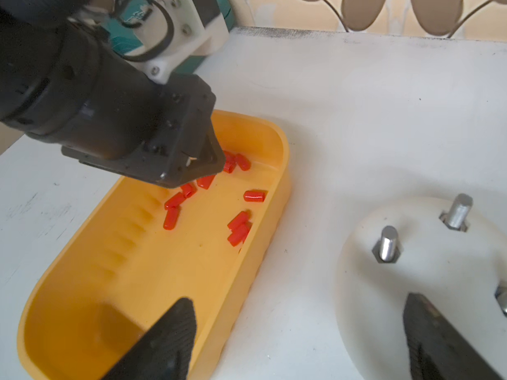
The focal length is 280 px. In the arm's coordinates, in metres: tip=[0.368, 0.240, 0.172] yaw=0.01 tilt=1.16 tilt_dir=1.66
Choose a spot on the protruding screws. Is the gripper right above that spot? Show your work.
Protruding screws: pixel (388, 242)
Spot straight below the gripper: (337, 363)
Error right in the picture ≈ 0.039 m
Error up in the picture ≈ 0.034 m
Picture right, in the arm's axes = (cos(yaw), sin(yaw)) = (cos(0.01), sin(0.01)) = (1.000, 0.010)
Picture up, in the arm's axes = (-sin(yaw), cos(yaw)) = (-0.010, 1.000)
Move = error right · picture right + error up · picture up = 0.039 · (1.000, 0.010) + 0.034 · (-0.010, 1.000) = (0.039, 0.034) m
New position = tip + move = (0.368, 0.240) + (0.039, 0.034) = (0.407, 0.274) m
Length of the move = √(0.039² + 0.034²) = 0.052 m
Lined up (within 0.02 m)? 0.052 ≥ 0.02, so no
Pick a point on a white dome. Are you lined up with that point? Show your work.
White dome: pixel (446, 256)
Spot straight below the gripper: (337, 363)
Error right in the picture ≈ 0.066 m
Error up in the picture ≈ 0.029 m
Picture right, in the arm's axes = (cos(yaw), sin(yaw)) = (cos(0.01), sin(0.01)) = (1.000, 0.010)
Picture up, in the arm's axes = (-sin(yaw), cos(yaw)) = (-0.010, 1.000)
Move = error right · picture right + error up · picture up = 0.066 · (1.000, 0.010) + 0.029 · (-0.010, 1.000) = (0.066, 0.030) m
New position = tip + move = (0.368, 0.240) + (0.066, 0.030) = (0.434, 0.270) m
Length of the move = √(0.066² + 0.030²) = 0.072 m
Lined up (within 0.02 m)? 0.072 ≥ 0.02, so no
